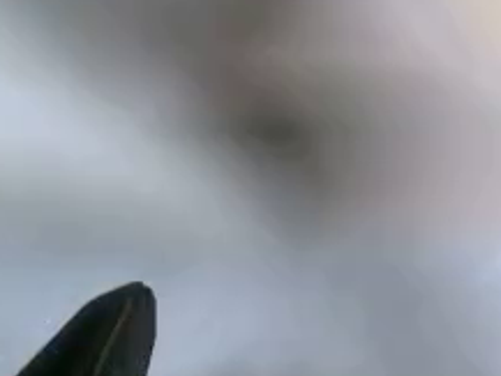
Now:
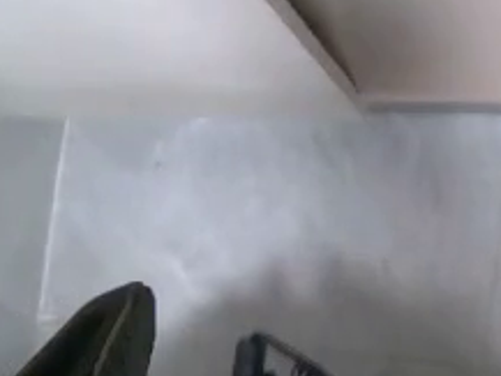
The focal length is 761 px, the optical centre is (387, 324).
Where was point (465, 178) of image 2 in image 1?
[444, 287]
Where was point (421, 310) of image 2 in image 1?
out of view
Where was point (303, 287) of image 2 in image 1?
out of view
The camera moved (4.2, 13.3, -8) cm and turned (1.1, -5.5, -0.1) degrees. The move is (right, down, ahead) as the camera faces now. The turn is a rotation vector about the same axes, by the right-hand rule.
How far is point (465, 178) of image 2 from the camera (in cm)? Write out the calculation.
Same point in image 1: (444, 287)
Lens distortion: small
Without the rotation = (444, 287) rotated by (-1.1, 5.5, 0.1) degrees = (518, 301)
Shift in y = 301 - 178 = 123 px
Pixels from centre = 301 - 324 = -23 px
Depth = (focal length × move down - pixels from centre × move ahead) / shift = (761 × 13.3 - (-23) × (-8)) / 123 = (10121.3 - 184) / 123 = 9937.3 / 123 = 80.8 cm
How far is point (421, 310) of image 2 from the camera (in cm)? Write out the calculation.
Same point in image 1: out of view, so can't triangulate
Estimated depth ≈ 80.1 cm
